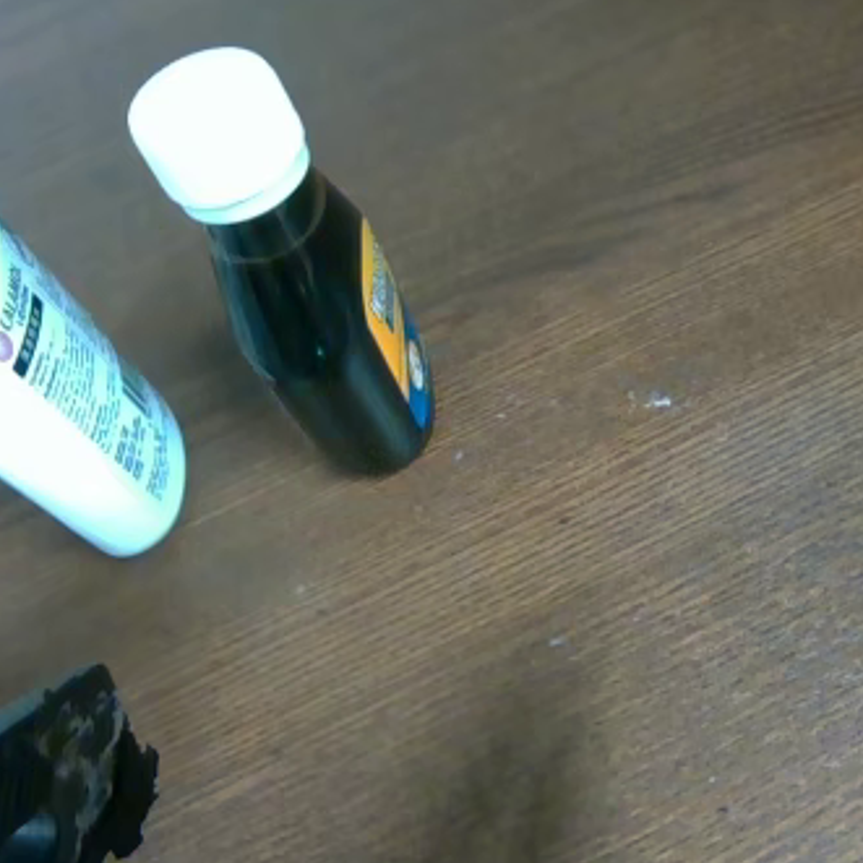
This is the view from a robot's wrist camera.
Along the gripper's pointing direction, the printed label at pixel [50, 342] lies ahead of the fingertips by 106 mm.
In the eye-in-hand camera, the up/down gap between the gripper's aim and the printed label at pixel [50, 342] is 5 mm up.
